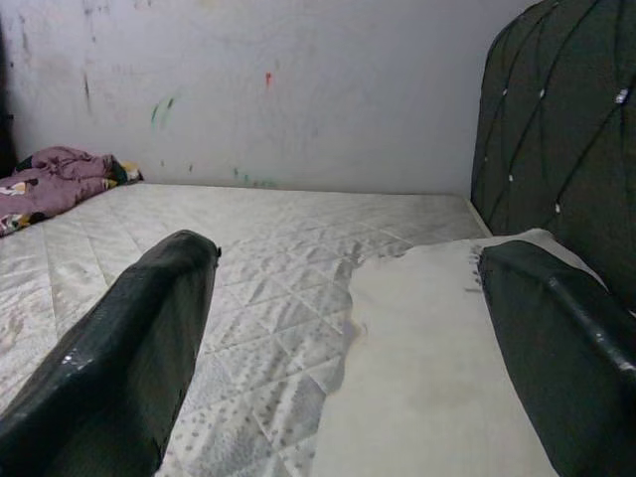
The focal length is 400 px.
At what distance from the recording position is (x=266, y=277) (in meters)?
0.830

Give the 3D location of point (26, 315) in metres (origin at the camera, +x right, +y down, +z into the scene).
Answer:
(-0.512, 0.145, 0.705)

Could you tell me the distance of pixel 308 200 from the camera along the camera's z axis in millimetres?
1356

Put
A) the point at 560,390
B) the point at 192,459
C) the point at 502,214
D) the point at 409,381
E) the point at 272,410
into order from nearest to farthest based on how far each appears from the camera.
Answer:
the point at 560,390, the point at 409,381, the point at 192,459, the point at 272,410, the point at 502,214

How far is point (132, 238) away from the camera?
3.440 ft

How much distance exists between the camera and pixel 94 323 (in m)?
0.060

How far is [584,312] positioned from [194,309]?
0.237 ft

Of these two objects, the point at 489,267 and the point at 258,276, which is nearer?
the point at 489,267

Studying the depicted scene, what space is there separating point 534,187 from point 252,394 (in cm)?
62.1

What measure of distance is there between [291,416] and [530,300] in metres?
0.471

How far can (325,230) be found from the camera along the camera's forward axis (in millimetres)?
1092

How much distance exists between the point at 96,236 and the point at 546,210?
1.052 meters

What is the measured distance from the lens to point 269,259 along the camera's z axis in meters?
0.914

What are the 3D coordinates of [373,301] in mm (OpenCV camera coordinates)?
(71, 90, 526)

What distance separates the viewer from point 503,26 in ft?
3.872

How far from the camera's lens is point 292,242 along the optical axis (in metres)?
1.009

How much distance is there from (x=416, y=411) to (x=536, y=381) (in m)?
0.248

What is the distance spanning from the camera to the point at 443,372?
333mm

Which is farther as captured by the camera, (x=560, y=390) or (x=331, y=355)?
(x=331, y=355)

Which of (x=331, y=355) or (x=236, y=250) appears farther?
(x=236, y=250)

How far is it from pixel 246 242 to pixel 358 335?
598mm

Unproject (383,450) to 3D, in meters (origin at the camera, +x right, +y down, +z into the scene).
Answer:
(0.046, 0.155, 0.287)

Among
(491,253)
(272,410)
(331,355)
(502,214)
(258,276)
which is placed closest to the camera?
(491,253)
